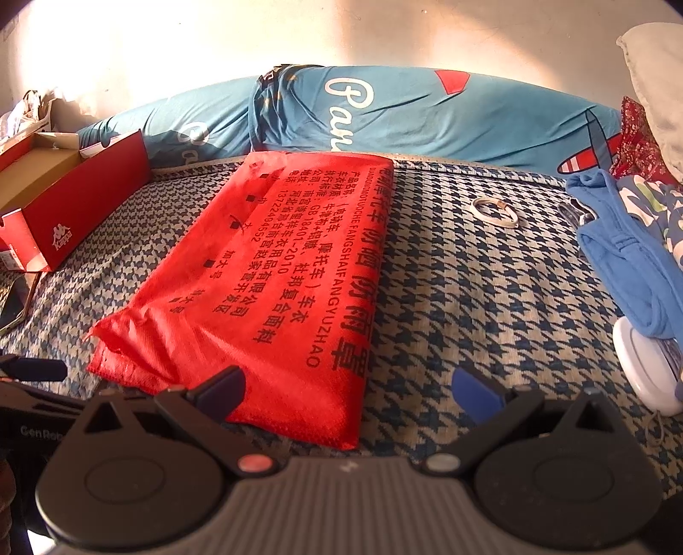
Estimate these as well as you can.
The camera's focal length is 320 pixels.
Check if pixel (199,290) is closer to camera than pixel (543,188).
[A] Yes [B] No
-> [A] Yes
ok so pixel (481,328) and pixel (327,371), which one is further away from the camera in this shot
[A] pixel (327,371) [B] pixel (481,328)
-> [B] pixel (481,328)
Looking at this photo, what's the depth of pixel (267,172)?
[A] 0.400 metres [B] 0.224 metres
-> [A] 0.400 metres
